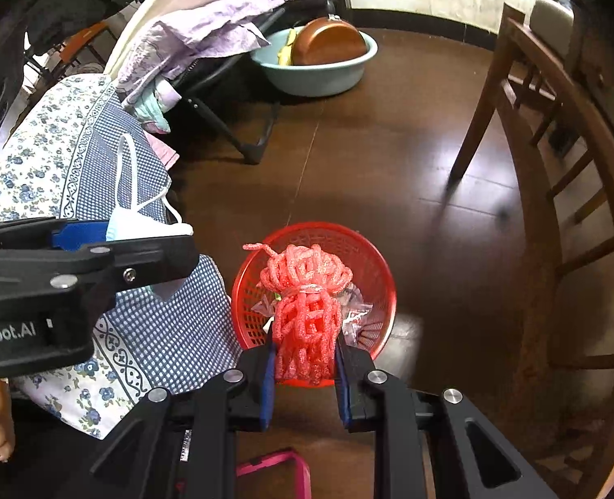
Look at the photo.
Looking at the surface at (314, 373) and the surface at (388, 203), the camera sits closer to the surface at (314, 373).
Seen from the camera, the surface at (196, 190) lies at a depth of 65.1 centimeters.
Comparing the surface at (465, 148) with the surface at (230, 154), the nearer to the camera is the surface at (465, 148).
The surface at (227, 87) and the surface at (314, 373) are 108.5 centimeters apart.
